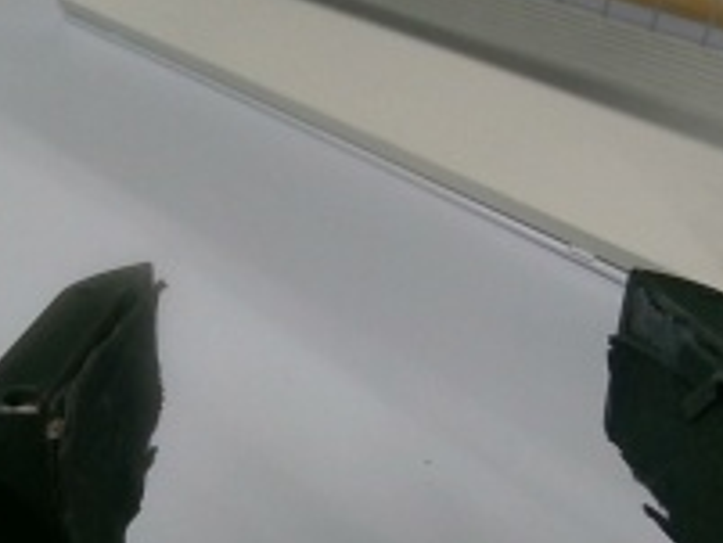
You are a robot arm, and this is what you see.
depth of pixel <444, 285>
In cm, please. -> 29.6 centimetres
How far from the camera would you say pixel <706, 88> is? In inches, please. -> 14.2 inches
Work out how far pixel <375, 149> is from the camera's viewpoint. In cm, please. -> 34.6 centimetres
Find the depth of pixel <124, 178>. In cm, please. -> 34.4 centimetres
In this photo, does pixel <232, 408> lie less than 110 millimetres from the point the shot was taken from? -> no
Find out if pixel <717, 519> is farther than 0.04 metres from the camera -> yes
